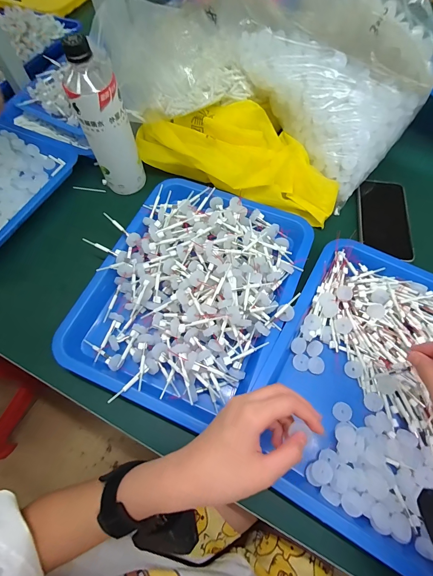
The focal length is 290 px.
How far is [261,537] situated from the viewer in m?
0.494

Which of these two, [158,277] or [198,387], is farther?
[158,277]

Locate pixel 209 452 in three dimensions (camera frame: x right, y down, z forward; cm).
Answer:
(-0.6, 13.7, 24.5)

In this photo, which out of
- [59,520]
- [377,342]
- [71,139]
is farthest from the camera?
[71,139]

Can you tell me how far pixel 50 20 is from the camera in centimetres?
69.8

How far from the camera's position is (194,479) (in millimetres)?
241

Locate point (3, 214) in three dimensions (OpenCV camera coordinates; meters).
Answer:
(-0.356, -0.123, 0.492)

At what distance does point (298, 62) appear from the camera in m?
0.423

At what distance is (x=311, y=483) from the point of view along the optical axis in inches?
12.56

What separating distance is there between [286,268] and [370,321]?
0.418ft

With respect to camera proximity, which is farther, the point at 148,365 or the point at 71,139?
the point at 71,139

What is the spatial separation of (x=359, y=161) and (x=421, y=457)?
0.400 metres

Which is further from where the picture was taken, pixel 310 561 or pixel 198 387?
pixel 310 561

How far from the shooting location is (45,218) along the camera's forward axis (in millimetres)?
510

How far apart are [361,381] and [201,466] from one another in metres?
0.230

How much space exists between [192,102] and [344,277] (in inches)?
13.56

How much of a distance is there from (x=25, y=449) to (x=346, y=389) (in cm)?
132.4

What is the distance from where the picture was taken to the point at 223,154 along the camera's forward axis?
45.4cm

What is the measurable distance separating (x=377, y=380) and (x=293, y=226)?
24.0 cm

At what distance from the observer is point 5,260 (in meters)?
0.473

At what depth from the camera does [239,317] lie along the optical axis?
35.7cm

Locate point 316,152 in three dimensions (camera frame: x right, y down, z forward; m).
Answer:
(0.159, -0.217, 0.472)

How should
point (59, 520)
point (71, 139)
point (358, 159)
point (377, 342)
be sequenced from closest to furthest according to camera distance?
point (59, 520)
point (377, 342)
point (358, 159)
point (71, 139)
